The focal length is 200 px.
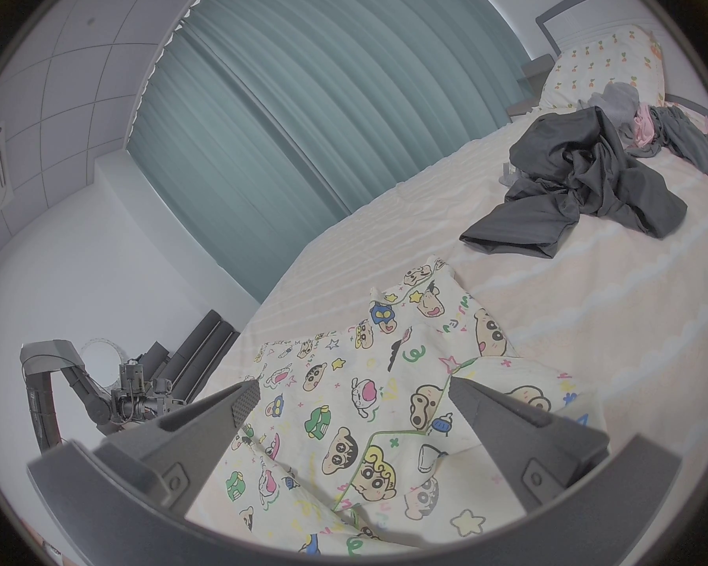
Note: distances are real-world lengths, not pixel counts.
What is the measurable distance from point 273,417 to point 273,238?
1.721m

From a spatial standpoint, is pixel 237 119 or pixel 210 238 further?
pixel 210 238

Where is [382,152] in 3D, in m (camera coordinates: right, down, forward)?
(0.188, -0.846, 1.182)

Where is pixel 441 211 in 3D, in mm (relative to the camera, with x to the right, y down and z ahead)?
(211, -171, 452)

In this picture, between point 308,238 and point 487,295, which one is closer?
point 487,295

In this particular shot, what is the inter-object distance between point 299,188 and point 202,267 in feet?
4.833

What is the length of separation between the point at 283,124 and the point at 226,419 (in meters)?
1.650

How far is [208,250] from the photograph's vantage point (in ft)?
6.448

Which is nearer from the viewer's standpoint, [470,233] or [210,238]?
[470,233]

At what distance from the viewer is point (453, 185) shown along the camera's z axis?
51.9cm

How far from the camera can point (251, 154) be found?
4.306ft

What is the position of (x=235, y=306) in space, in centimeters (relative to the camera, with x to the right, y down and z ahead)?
(-137.7, 28.1, 214.3)

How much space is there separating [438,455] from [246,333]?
32.41 inches

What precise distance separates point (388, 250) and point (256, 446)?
0.467m

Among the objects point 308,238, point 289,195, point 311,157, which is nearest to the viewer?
point 311,157

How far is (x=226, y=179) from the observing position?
1.455 meters

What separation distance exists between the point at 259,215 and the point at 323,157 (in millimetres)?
777

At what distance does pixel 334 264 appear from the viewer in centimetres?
67.9

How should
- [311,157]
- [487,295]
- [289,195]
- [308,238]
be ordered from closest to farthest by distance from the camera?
1. [487,295]
2. [311,157]
3. [289,195]
4. [308,238]

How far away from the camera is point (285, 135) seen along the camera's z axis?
1.201 m

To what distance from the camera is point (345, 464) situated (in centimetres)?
16.1

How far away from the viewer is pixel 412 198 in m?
0.680

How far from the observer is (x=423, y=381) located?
0.170 meters
